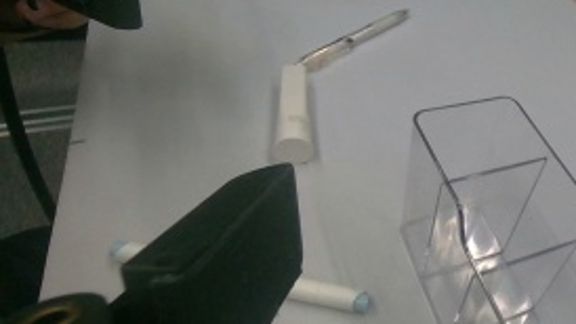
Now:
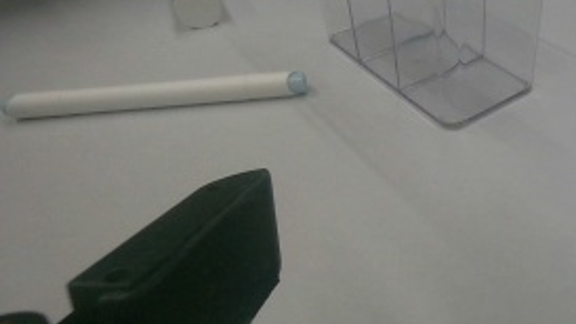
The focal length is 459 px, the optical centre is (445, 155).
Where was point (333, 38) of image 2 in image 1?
[405, 229]
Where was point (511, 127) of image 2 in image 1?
out of view
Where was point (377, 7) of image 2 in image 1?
[452, 293]
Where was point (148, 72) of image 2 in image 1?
hidden
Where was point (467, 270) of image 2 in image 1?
out of view
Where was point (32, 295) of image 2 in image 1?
out of view
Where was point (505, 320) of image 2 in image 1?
out of view
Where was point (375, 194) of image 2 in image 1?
out of view
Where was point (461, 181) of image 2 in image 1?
out of view
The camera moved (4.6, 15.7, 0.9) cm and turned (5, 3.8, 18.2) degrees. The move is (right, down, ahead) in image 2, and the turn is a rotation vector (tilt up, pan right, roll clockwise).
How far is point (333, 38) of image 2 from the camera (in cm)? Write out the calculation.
In image 1: (405, 229)
Lens distortion: small
Without the rotation = (405, 229) rotated by (-5, -3.8, -18.2) degrees = (406, 285)
Disparity in y = 285 - 38 = 247 px
Pixels from centre = 285 - 155 = 130 px
Depth = (focal length * move down - pixels from centre * move ahead) / disparity = (459 * 15.7 - 130 * 0.9) / 247 = (7206.3 - 117) / 247 = 7089.3 / 247 = 28.7 cm
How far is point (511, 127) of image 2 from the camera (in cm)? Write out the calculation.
In image 1: out of view, so can't triangulate
Depth: about 22.1 cm
